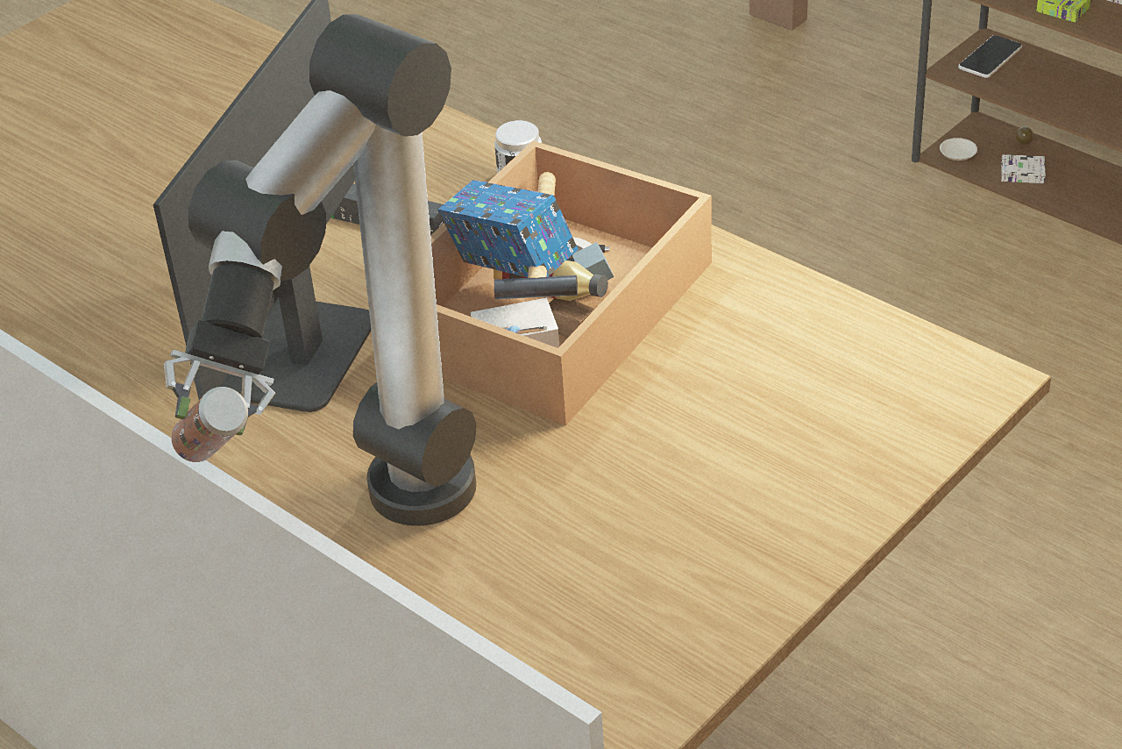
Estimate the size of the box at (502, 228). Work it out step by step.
Actual span ≈ 19.8 cm
Edge pixels: (440, 217), (574, 242)
Span in pixels = √((574 - 440)² + (242 - 217)²) = 136 px
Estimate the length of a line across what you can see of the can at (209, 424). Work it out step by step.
Actual span ≈ 5.0 cm
Edge pixels: (192, 407), (226, 441)
Span in pixels = √((226 - 192)² + (441 - 407)²) = 48 px
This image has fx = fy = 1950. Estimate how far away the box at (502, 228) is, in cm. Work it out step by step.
Depth = focal length · actual span / span in pixels = 1950 · 19.8 / 136 = 283.9 cm
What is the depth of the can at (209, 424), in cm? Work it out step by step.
Depth = focal length · actual span / span in pixels = 1950 · 5.0 / 48 = 203.1 cm
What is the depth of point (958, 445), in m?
2.518
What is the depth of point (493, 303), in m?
2.790
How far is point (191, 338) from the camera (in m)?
2.128
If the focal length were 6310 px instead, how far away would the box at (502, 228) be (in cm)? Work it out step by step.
Depth = focal length · actual span / span in pixels = 6310 · 19.8 / 136 = 918.7 cm
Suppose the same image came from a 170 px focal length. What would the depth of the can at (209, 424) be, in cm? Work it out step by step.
Depth = focal length · actual span / span in pixels = 170 · 5.0 / 48 = 17.7 cm
